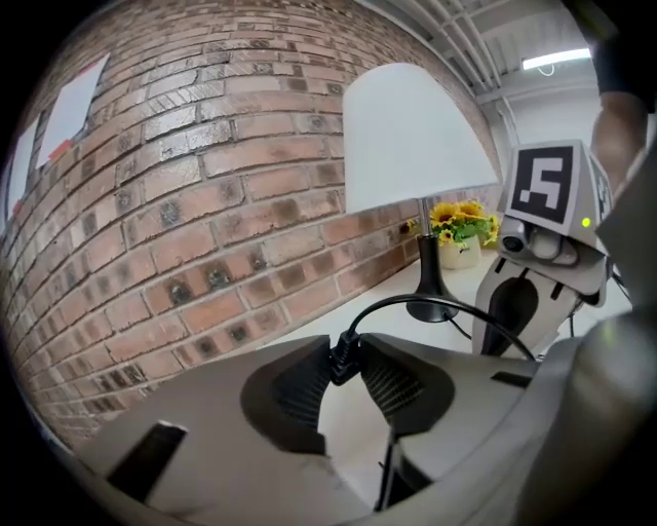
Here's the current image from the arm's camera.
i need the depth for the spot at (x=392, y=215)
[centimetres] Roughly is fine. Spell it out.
Forty centimetres.

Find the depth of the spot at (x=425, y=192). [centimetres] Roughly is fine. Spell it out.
Eleven centimetres.

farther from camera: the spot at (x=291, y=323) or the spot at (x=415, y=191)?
The spot at (x=291, y=323).

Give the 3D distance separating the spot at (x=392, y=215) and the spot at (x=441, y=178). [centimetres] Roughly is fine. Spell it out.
Thirty-one centimetres.

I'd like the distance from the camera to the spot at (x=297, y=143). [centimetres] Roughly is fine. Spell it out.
Twenty-six centimetres.

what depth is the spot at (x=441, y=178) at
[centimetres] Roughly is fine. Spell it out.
Eleven centimetres.

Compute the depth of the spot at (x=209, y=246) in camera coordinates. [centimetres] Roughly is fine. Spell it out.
Twenty-one centimetres.

